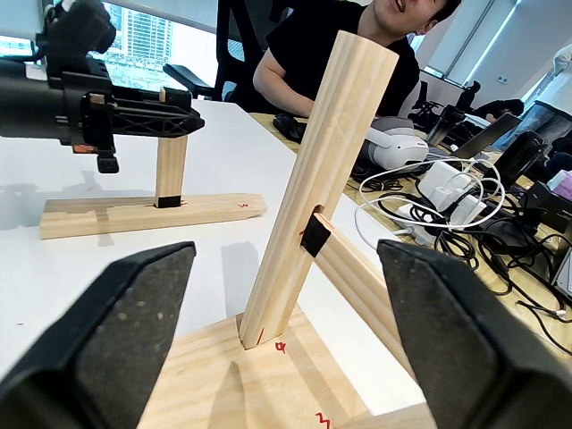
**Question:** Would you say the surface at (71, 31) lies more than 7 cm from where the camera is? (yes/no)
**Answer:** Yes.

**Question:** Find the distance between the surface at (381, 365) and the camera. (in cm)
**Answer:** Around 26.7 cm.

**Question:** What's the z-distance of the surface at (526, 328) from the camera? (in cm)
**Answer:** Around 5.2 cm.

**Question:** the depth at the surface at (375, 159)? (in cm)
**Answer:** Around 62.5 cm.

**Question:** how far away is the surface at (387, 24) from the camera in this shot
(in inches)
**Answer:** Around 29.0 in.

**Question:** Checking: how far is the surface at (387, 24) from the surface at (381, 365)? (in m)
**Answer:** Around 0.857 m.

